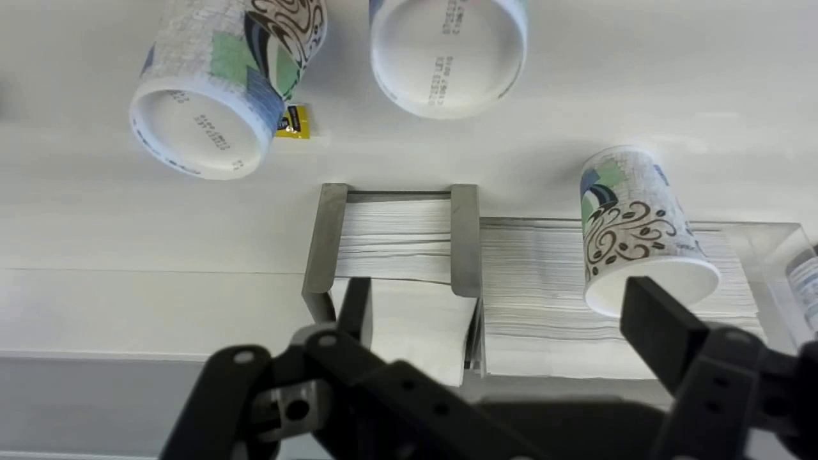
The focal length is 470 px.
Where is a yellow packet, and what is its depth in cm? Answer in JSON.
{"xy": [294, 125], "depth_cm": 35.5}
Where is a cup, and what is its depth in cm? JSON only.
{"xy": [234, 48], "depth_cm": 21.6}
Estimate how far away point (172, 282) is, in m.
0.559
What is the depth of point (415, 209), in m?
0.409
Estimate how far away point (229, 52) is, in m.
0.214
